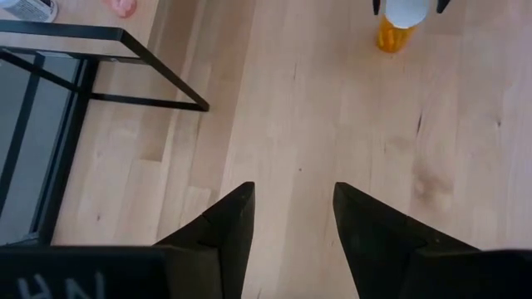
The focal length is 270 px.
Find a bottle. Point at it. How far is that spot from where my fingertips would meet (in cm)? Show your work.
Where the fingertips would meet: at (293, 199), depth ~ 11.0 cm
Bottle: at (405, 12), depth ~ 29.9 cm
Forward = object depth - fingertip depth = 29.9 - 11.0 = 18.9 cm
Right of the fingertips ~ 14.3 cm
Down from the fingertips ~ -17.6 cm
Straight-line distance = sqrt(forward**2 + right**2 + down**2) = sqrt(18.9**2 + 14.3**2 + (-17.6)**2) = 29.5 cm
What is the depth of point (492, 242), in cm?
30.0
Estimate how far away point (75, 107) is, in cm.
40.2
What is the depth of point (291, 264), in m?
0.327
